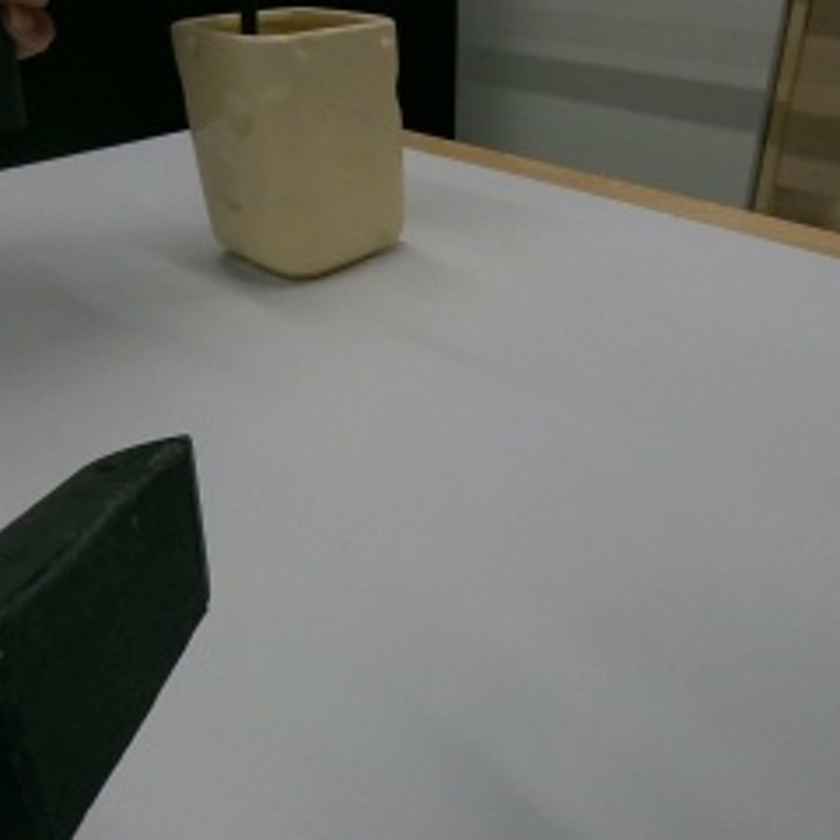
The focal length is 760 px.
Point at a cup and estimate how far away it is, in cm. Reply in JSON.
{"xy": [292, 85], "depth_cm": 32.0}
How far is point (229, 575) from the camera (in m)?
0.212
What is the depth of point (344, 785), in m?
0.162
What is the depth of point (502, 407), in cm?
28.2
